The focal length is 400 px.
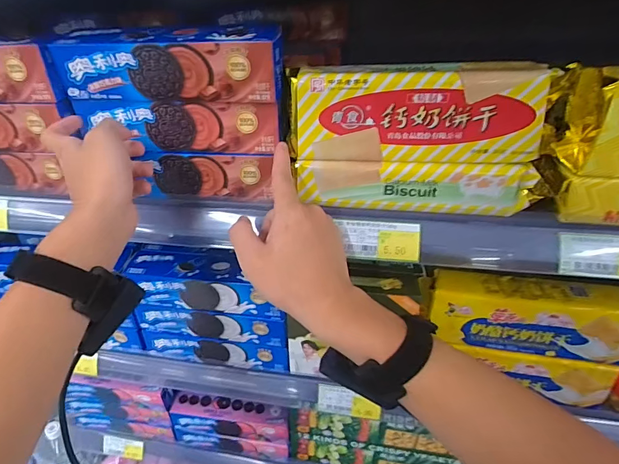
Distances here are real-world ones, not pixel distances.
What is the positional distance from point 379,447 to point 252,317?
1.179 ft

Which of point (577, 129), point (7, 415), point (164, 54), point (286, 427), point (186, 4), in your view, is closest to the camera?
point (7, 415)

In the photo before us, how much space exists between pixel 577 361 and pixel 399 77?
1.310ft

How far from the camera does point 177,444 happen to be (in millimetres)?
758

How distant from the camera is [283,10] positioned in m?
0.579

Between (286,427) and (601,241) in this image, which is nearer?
(601,241)

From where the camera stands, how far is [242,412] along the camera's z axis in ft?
2.308

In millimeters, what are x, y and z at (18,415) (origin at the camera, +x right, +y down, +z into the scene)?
(-187, 117, 238)

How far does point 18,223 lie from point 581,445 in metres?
0.561

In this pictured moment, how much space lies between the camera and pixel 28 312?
0.797ft

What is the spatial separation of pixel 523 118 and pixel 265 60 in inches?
8.68

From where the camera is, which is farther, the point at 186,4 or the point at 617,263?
the point at 186,4

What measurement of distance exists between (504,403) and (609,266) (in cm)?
18.5

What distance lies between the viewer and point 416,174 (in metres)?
0.387

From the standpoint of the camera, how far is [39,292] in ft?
0.816

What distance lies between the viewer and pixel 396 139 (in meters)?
0.375

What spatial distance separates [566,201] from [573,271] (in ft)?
0.210

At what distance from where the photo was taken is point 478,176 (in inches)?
15.03

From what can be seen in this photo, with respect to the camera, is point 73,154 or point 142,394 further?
point 142,394

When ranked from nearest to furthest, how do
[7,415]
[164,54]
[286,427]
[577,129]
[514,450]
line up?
1. [7,415]
2. [514,450]
3. [164,54]
4. [577,129]
5. [286,427]

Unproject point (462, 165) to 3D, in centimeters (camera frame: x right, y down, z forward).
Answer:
(13.5, -6.1, 38.2)

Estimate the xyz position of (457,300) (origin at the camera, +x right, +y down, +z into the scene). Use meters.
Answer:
(0.165, 0.079, 0.492)

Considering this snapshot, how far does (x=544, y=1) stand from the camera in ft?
1.705
